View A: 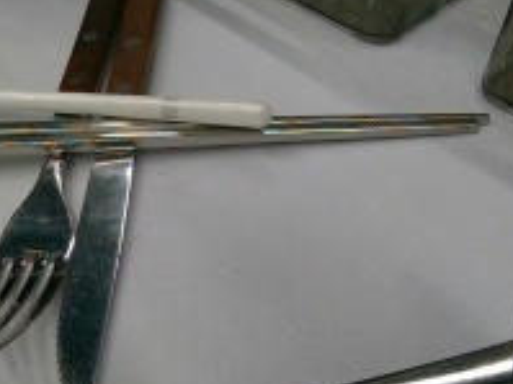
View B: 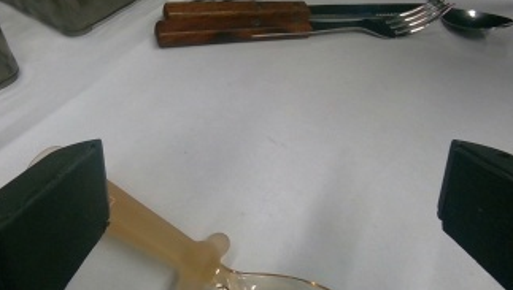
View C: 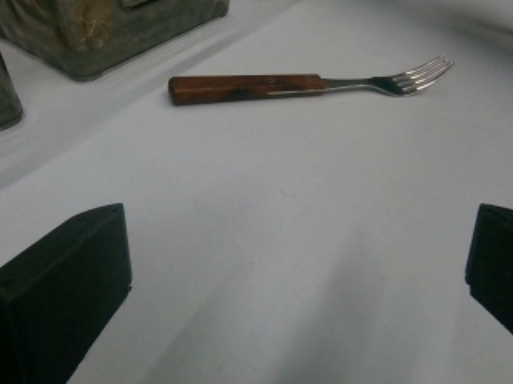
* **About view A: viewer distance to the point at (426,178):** 18.5 cm.
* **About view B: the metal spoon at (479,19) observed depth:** 24.8 cm.
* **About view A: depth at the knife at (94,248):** 16.0 cm.
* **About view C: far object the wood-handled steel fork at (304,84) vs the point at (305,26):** The point at (305,26).
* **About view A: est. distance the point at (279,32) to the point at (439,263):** 12.2 cm.
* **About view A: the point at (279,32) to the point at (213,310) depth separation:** 8.8 cm.
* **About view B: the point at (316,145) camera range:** 17.4 cm.
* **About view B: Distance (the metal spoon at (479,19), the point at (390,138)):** 14.0 cm.
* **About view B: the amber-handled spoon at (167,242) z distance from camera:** 12.5 cm.
